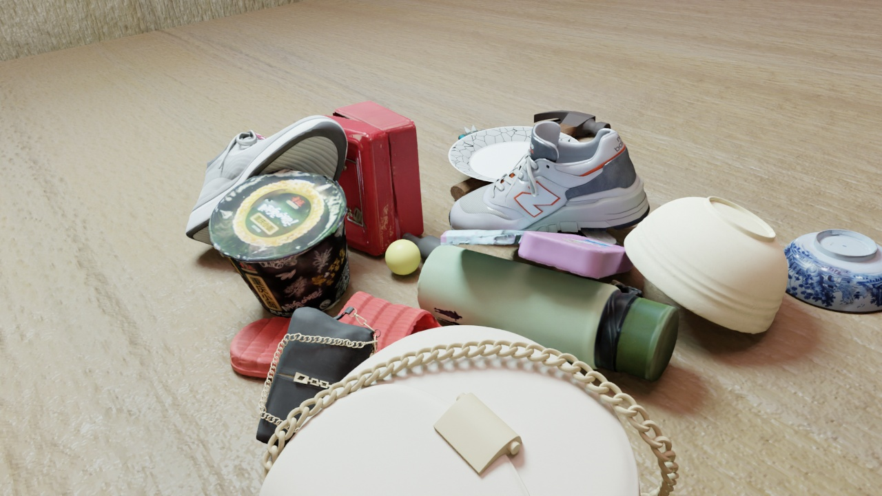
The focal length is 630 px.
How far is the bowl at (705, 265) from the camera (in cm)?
58.6
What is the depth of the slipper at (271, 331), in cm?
58.1
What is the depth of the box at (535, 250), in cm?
62.3
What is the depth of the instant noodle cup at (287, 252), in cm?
66.3
